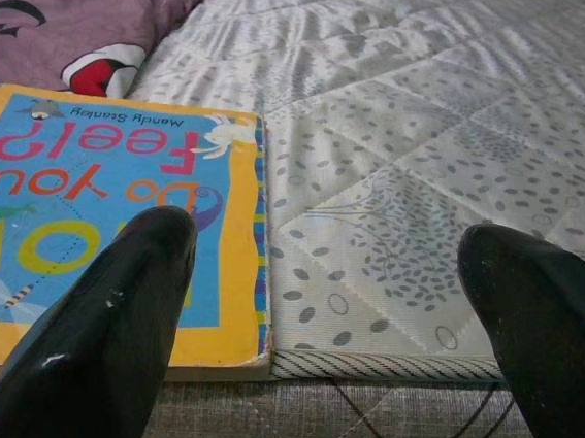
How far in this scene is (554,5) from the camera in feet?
2.092

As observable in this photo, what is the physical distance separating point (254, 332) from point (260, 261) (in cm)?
3.8

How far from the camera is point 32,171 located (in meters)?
0.214

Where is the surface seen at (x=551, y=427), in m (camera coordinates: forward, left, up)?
(0.068, -0.042, -0.034)

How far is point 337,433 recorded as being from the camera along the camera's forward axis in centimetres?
16.5

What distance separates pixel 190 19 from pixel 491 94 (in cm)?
31.5

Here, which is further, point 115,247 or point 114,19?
point 114,19

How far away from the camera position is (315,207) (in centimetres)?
23.6

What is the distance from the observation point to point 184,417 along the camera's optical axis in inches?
6.39

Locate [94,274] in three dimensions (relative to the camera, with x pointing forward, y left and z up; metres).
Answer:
(0.069, 0.032, -0.009)

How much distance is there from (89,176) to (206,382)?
4.88 inches

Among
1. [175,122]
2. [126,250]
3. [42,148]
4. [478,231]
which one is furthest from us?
[175,122]

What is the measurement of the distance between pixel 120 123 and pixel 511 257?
0.789 ft

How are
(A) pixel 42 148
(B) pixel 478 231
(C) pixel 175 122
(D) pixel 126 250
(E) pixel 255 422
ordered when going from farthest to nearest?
(C) pixel 175 122 > (A) pixel 42 148 > (E) pixel 255 422 > (B) pixel 478 231 > (D) pixel 126 250

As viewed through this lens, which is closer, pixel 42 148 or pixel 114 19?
pixel 42 148

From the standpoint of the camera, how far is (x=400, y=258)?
0.211 metres

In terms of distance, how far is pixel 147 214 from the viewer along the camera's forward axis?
0.092m

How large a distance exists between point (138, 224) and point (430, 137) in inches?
10.19

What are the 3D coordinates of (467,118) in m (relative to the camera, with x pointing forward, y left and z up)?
(0.329, -0.139, 0.080)

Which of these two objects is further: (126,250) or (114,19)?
(114,19)

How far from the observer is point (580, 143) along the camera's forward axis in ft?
1.015

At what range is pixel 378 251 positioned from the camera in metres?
0.213

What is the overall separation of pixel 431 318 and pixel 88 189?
175mm
